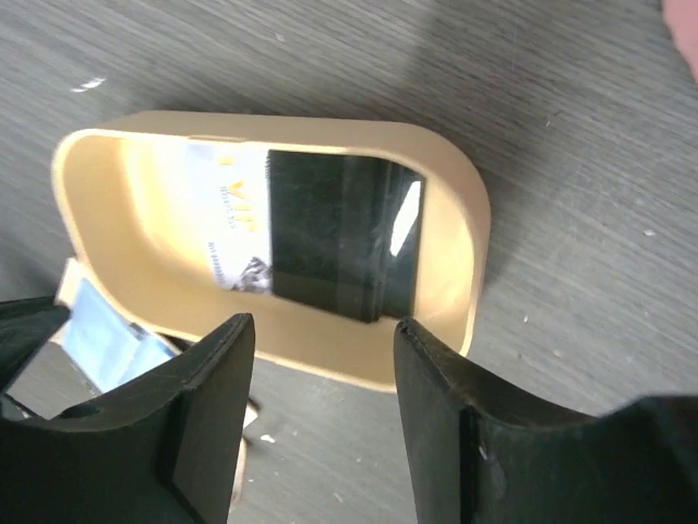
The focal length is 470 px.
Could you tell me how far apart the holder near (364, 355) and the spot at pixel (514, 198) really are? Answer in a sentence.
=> The straight-line distance between the holder near (364, 355) and the spot at pixel (514, 198) is 90 millimetres.
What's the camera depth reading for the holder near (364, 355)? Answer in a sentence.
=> The image puts the holder near (364, 355) at a depth of 208 millimetres.
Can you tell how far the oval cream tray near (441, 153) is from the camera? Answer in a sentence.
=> Measured from the camera, the oval cream tray near (441, 153) is 166 millimetres away.
